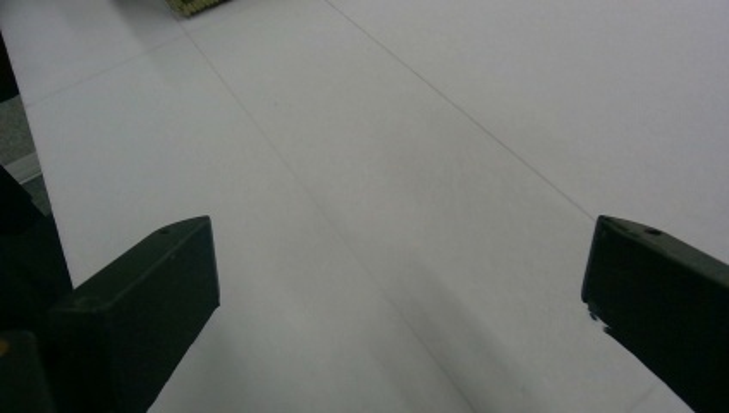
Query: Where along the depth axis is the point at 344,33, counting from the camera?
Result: around 24 cm
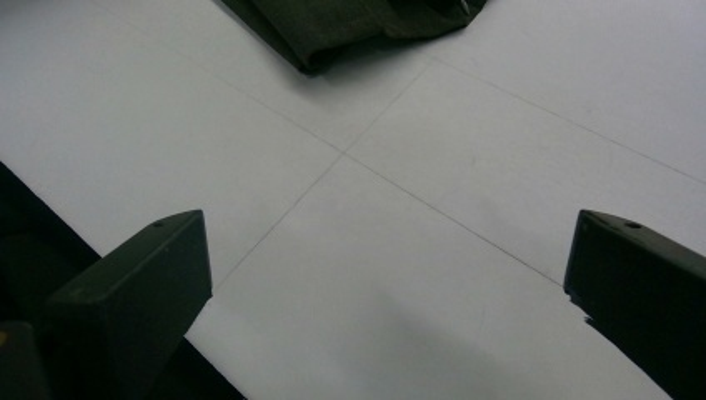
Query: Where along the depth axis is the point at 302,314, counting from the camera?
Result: around 15 cm
